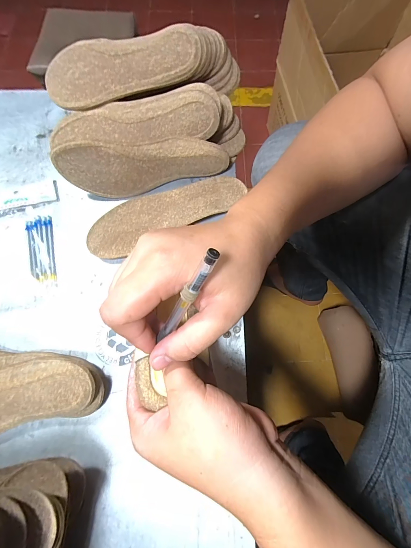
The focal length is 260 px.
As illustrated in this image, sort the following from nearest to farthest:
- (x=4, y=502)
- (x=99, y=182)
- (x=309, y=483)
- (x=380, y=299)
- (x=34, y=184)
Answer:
(x=309, y=483), (x=4, y=502), (x=380, y=299), (x=99, y=182), (x=34, y=184)

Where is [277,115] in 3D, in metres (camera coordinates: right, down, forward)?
(0.255, -0.540, 0.881)

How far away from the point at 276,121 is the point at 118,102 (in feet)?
2.26

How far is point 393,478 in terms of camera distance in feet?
0.91

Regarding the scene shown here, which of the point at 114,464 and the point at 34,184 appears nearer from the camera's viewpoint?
the point at 114,464

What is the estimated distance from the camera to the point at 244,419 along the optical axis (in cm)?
18.4

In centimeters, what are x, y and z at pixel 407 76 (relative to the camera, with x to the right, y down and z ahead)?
(19.0, -18.5, 22.6)

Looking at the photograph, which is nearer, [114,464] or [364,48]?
[114,464]

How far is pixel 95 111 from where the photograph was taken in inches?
15.28

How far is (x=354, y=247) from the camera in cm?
35.2

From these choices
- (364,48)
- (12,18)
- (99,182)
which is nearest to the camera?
(99,182)

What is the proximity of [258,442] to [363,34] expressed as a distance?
1148 millimetres

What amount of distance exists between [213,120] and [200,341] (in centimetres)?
30.9

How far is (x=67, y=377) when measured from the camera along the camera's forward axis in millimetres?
304

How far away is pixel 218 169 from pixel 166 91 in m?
0.13

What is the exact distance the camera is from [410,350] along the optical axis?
0.34 metres

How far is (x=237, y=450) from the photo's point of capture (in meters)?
0.17

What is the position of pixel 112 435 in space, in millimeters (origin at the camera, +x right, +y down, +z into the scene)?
(-106, 192, 329)

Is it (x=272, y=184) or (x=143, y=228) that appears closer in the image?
(x=272, y=184)

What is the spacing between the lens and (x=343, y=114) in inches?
10.23

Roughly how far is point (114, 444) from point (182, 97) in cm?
44.3

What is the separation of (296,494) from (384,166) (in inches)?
12.13

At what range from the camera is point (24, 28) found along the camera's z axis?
126.0 cm
